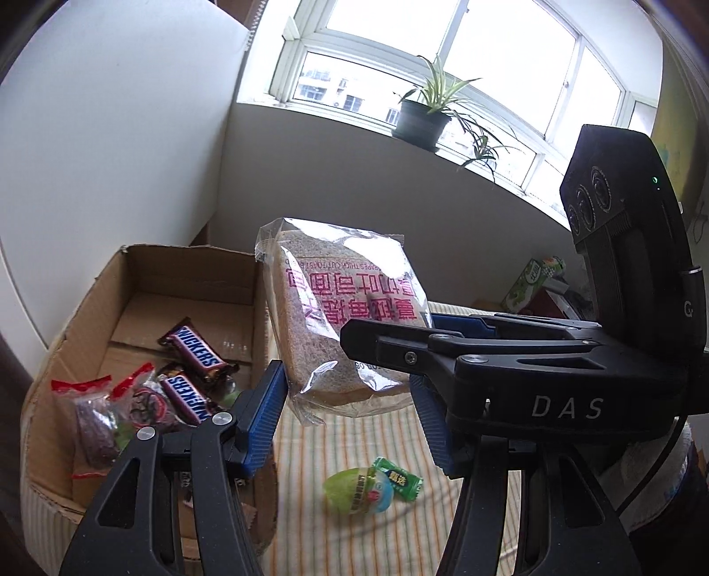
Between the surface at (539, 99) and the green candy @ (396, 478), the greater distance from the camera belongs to the surface at (539, 99).
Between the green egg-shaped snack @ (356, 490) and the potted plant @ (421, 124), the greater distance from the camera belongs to the potted plant.
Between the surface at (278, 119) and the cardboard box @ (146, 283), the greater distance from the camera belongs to the surface at (278, 119).
